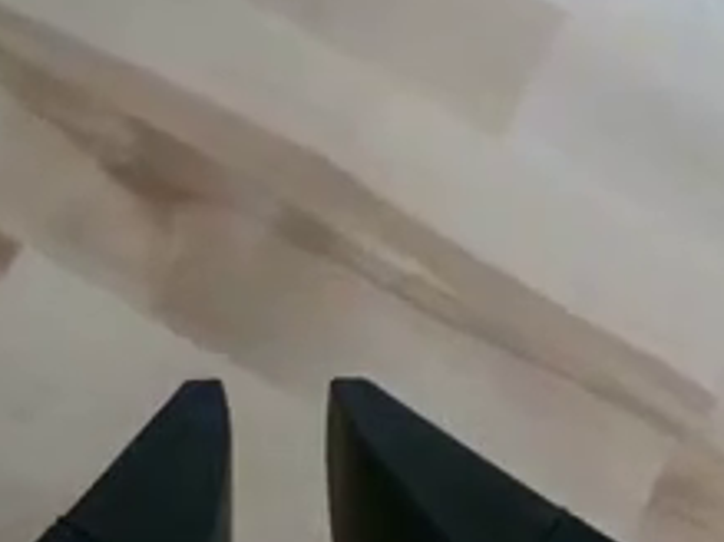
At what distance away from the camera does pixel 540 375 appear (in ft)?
0.970

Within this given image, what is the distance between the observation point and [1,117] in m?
0.267

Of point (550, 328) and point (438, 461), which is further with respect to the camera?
point (550, 328)

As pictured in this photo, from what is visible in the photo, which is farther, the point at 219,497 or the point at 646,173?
the point at 646,173

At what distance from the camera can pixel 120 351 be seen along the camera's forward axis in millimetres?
265

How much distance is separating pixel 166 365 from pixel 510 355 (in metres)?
0.092

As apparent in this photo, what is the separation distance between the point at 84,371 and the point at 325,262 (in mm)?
69

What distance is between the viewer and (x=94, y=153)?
0.272m

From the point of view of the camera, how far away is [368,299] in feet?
0.938

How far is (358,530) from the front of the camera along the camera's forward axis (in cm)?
9.5

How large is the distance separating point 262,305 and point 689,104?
13.8cm

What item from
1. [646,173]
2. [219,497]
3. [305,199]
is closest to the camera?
[219,497]

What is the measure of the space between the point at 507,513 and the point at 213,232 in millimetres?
207

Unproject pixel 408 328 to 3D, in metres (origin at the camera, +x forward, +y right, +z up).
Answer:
(0.287, 0.011, -0.015)

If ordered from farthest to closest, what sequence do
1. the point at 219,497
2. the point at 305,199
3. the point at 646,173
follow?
the point at 646,173 > the point at 305,199 > the point at 219,497

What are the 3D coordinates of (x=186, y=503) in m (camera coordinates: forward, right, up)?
(0.075, -0.013, -0.016)

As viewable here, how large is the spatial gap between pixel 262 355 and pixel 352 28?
0.308 ft

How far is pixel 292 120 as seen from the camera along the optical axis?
288 mm

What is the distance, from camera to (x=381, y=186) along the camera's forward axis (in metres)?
0.292

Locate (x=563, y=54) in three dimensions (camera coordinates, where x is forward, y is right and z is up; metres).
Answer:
(0.314, 0.055, 0.061)

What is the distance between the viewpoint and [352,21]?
0.298 metres

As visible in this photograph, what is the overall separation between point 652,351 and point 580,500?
46mm

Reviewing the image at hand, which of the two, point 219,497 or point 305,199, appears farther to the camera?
point 305,199
